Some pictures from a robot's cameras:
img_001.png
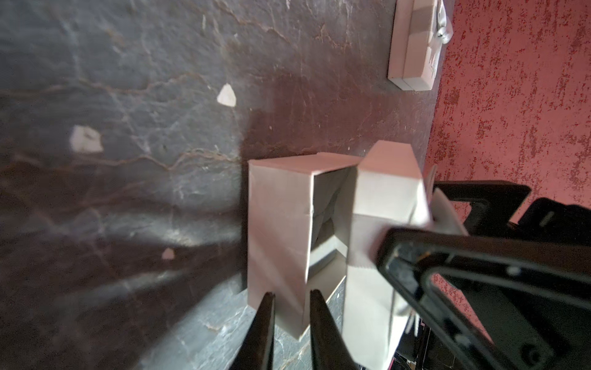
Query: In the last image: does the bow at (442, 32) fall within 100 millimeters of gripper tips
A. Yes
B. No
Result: B
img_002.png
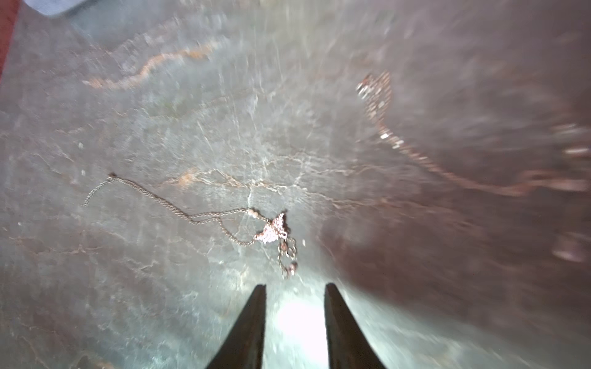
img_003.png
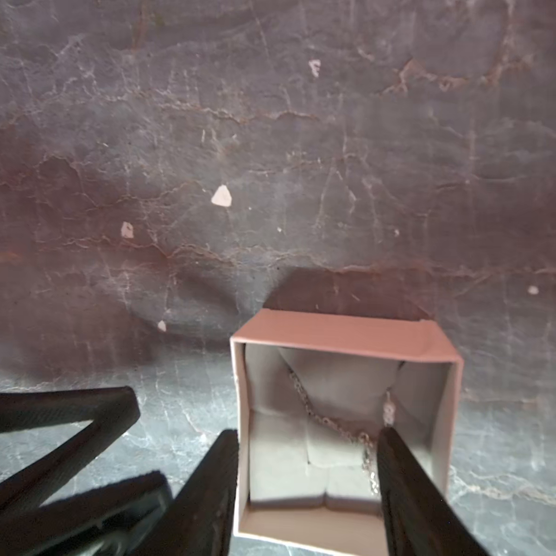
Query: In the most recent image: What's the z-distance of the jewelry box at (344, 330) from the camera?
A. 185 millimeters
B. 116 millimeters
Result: B
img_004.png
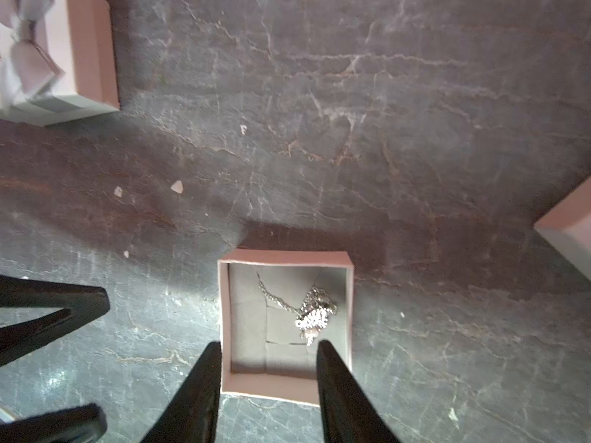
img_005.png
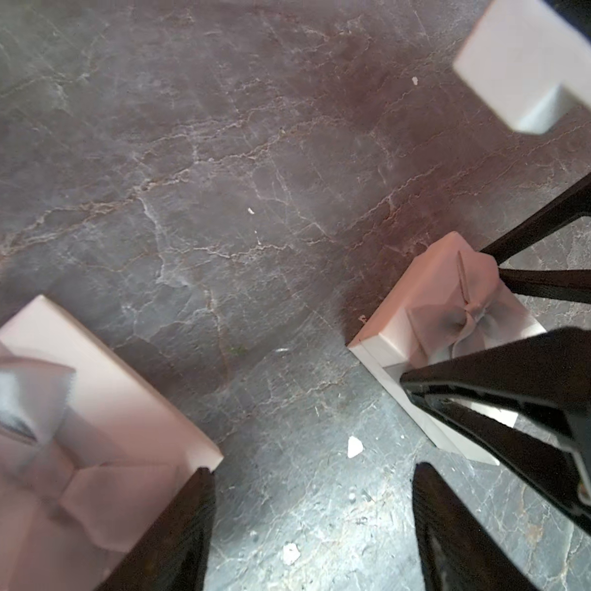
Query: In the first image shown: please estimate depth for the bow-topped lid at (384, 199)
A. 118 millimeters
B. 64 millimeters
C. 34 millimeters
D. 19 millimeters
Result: B
